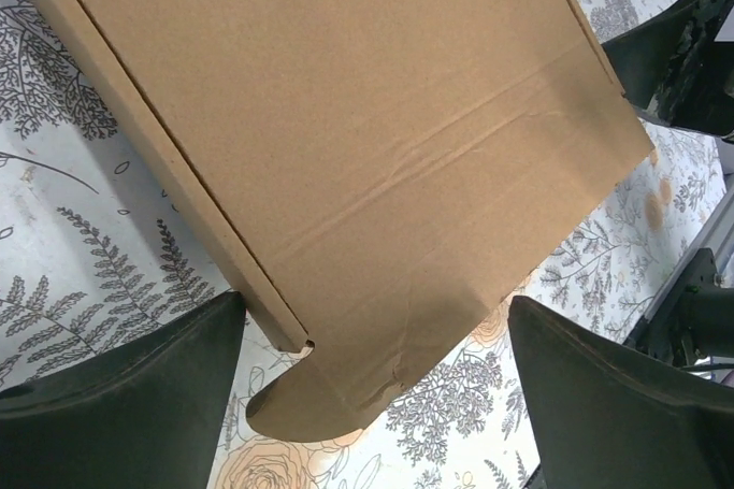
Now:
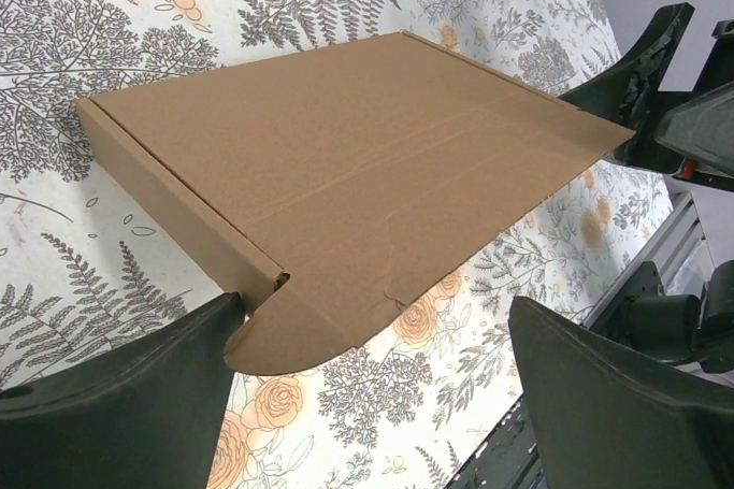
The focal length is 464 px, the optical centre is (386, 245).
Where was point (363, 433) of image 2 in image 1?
[433, 448]
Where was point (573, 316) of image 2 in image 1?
[635, 308]
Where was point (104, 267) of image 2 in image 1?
[139, 253]
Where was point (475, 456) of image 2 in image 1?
[542, 466]
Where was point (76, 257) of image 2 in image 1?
[103, 240]
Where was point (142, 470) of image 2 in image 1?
on the gripper
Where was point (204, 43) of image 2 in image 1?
out of view
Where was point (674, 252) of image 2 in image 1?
[726, 237]
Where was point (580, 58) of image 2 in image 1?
[648, 16]
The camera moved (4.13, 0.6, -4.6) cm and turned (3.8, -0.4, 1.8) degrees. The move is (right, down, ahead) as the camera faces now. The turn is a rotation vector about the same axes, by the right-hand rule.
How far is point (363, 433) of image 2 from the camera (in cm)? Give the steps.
Match in image 1: (433, 448)
Lens distortion: small
Without the rotation = (433, 448) rotated by (-3.8, 0.4, -1.8) degrees = (445, 484)
Parallax in x = 445 - 363 = 82 px
Pixels from centre = 445 - 386 = 59 px
Depth = (focal length * move right - pixels from centre * move ahead) / parallax = (464 * 4.13 - 59 * (-4.6)) / 82 = (1916.32 - (-271.4)) / 82 = 2187.72 / 82 = 26.7 cm
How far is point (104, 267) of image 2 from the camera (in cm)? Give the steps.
Match in image 1: (139, 253)
Lens distortion: small
Without the rotation = (139, 253) rotated by (-3.8, 0.4, -1.8) degrees = (143, 291)
Parallax in x = 143 - 104 = 39 px
Pixels from centre = 143 - 386 = -243 px
Depth = (focal length * move right - pixels from centre * move ahead) / parallax = (464 * 4.13 - (-243) * (-4.6)) / 39 = (1916.32 - 1117.8) / 39 = 798.52 / 39 = 20.5 cm
